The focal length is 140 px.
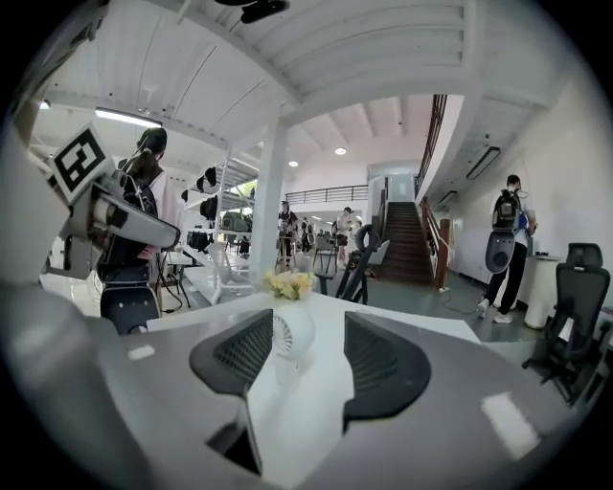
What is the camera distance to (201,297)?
76.96 inches

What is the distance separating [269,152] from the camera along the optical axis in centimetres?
164.0

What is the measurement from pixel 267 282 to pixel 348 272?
39.37 inches

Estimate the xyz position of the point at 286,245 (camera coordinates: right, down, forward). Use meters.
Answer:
(-0.558, 0.098, 3.418)

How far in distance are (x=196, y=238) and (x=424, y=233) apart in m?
5.18

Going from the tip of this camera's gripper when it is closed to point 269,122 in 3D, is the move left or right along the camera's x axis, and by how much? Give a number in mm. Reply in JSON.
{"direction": "left", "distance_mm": 580}

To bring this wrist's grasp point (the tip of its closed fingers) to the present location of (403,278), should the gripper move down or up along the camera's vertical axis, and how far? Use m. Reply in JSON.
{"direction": "down", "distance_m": 0.719}

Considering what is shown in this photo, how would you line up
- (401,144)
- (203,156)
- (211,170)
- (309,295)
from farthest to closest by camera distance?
(401,144)
(203,156)
(211,170)
(309,295)

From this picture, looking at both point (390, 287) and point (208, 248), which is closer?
point (208, 248)

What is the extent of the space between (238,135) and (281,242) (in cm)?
245.8

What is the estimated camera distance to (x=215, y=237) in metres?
1.40

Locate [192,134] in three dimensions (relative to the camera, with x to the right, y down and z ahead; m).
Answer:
(-2.193, -1.989, 1.856)

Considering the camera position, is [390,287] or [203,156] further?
[203,156]

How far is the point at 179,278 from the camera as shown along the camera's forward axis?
1.43 metres

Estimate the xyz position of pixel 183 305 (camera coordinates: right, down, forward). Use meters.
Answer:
(-1.810, 0.922, 1.569)

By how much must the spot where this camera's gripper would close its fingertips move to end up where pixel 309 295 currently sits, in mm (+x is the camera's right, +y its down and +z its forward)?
(5, 183, 502)

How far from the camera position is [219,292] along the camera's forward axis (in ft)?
3.48

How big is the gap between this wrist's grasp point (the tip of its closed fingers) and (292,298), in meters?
0.48

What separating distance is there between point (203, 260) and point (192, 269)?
199.4cm

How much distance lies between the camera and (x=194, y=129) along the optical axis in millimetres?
1865

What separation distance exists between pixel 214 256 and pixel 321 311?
112.1cm

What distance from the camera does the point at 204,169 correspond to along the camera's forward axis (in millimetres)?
3348

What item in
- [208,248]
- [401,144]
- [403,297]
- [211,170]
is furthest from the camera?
[401,144]

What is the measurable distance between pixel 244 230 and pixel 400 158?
23.248ft

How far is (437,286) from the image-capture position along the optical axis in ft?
6.79

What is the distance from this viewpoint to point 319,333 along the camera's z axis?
13.86 inches
